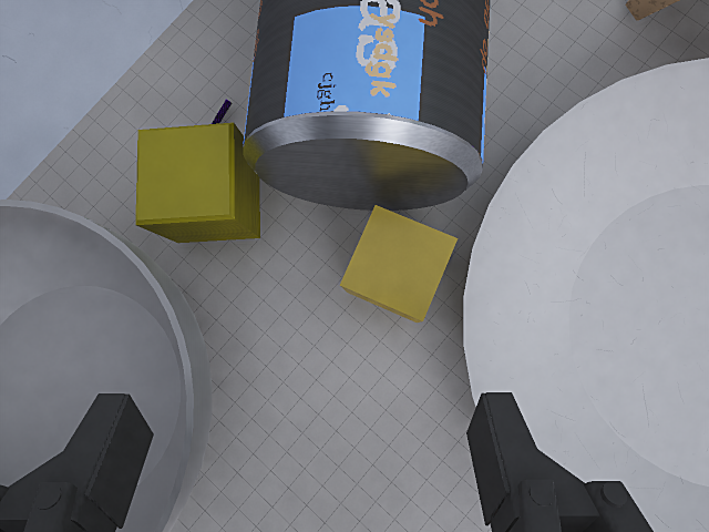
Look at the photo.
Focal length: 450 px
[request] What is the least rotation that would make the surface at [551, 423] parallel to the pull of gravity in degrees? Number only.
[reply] 65
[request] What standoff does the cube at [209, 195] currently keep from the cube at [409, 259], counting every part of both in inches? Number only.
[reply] 1.6
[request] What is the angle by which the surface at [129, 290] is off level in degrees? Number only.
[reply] 36
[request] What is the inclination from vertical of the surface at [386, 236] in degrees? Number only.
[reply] 90
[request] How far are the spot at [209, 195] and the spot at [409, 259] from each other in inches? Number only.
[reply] 2.7
